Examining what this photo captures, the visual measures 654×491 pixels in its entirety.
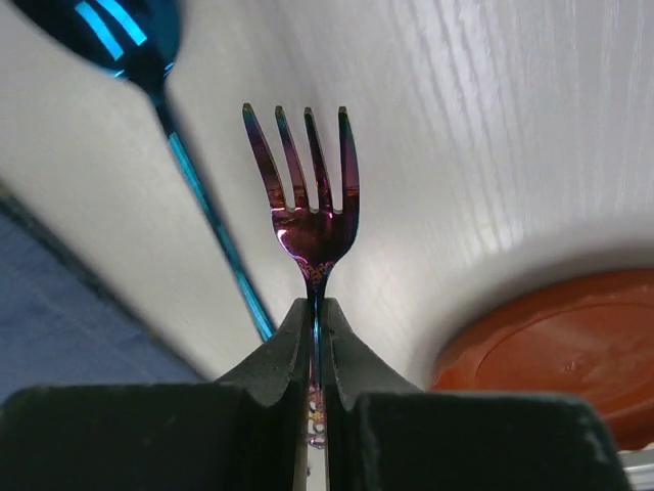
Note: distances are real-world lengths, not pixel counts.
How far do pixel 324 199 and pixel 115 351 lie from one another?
0.147 m

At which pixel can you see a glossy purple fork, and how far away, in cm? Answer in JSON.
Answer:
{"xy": [316, 236], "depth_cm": 12.4}

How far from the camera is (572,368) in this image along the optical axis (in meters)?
0.221

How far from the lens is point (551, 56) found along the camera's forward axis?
0.113 m

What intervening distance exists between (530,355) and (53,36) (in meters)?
0.237

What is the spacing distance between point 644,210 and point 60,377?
28.7 cm

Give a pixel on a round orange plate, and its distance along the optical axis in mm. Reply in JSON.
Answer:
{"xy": [552, 337], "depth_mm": 201}

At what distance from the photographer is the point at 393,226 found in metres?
0.154

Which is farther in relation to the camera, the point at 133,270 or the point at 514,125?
the point at 133,270

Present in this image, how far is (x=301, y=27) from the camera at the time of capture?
4.23 inches

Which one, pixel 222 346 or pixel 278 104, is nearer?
pixel 278 104

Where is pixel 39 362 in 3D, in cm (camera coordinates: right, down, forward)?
(-15.0, 5.9, 20.7)

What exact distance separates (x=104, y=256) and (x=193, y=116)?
76mm

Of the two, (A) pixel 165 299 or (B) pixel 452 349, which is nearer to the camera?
(A) pixel 165 299

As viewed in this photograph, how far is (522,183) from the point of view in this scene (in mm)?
141

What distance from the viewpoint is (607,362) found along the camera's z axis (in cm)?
21.7

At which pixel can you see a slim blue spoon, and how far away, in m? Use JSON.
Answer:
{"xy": [124, 32], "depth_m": 0.103}

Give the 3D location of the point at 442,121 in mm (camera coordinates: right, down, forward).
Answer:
(37, -40, 126)

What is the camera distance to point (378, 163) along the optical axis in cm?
13.5

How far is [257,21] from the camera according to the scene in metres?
0.106
